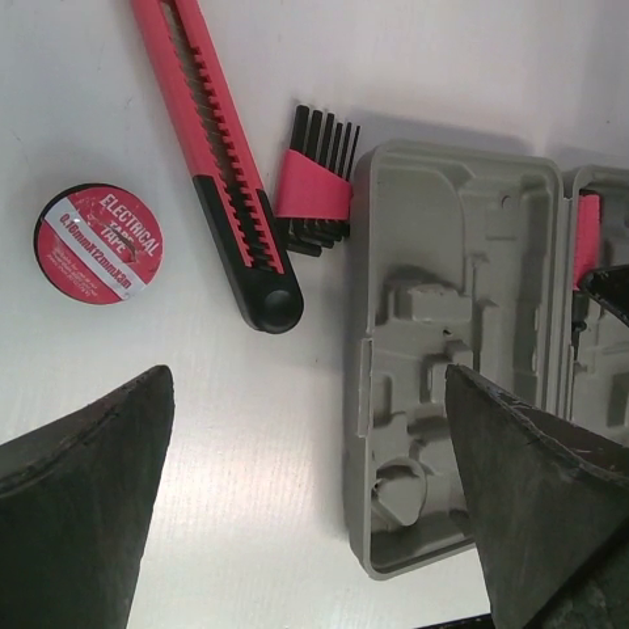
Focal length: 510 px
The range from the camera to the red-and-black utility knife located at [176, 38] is 18 centimetres.
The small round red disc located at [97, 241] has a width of 4 centimetres.
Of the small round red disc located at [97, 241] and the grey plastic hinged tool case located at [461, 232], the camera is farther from the grey plastic hinged tool case.
